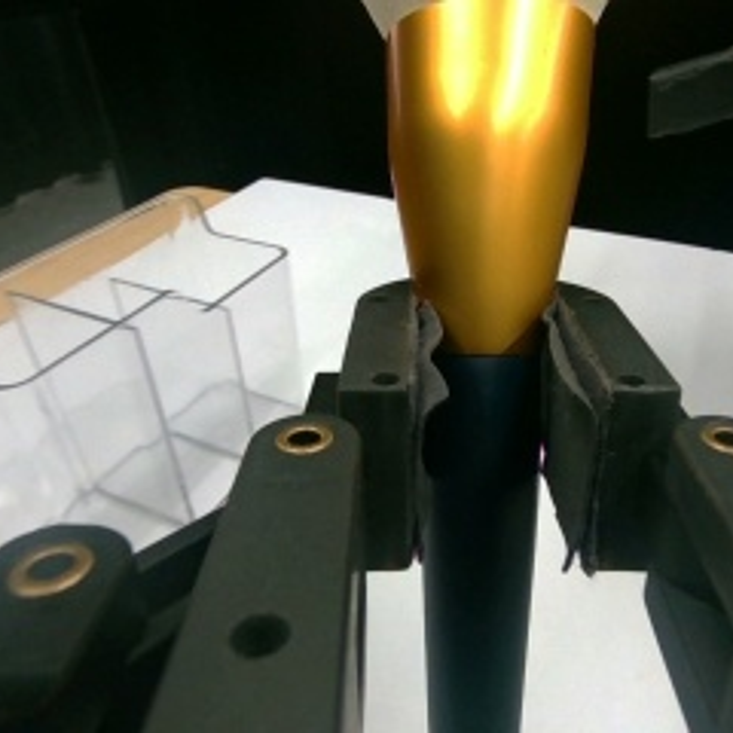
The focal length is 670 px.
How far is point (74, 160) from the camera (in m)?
2.284
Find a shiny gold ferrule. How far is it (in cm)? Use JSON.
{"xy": [487, 59], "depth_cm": 7.6}
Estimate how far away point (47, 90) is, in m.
2.127
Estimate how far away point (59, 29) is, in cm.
211.2
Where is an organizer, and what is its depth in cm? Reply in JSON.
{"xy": [102, 374], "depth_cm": 19.8}
